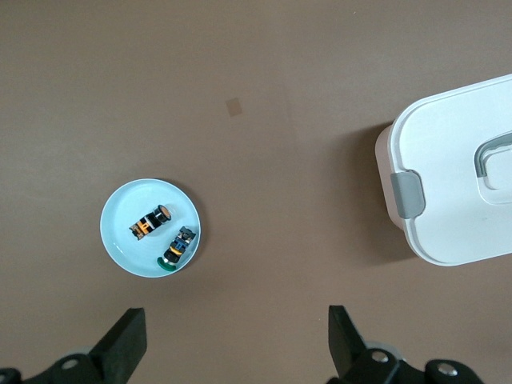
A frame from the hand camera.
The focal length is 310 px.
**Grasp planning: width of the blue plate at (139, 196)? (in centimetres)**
18.5 centimetres

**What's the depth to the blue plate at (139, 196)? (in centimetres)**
57.5 centimetres

